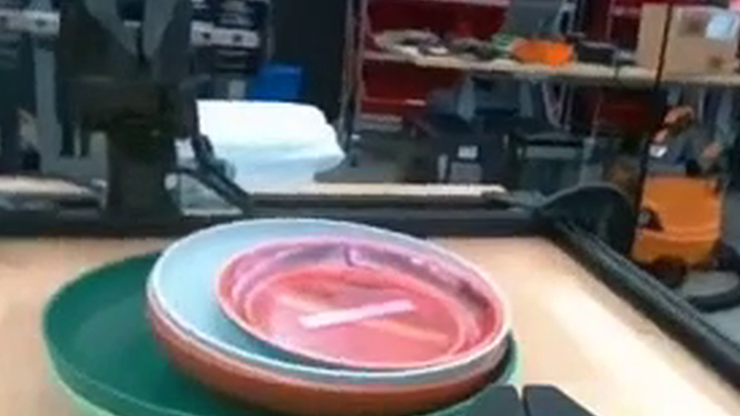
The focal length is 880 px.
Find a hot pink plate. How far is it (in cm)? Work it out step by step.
Pixel: (357, 303)
Edge pixels: (222, 303), (500, 303)
Size in pixels = 500 − 222 = 278 px
Actual size ≈ 14.9 cm
Depth = focal length × actual size / size in pixels = 880 × 14.9 / 278 = 47.2 cm
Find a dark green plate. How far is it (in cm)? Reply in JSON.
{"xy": [87, 328], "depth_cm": 46.2}
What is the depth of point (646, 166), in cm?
315.3
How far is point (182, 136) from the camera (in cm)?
70.0
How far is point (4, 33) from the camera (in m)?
0.528
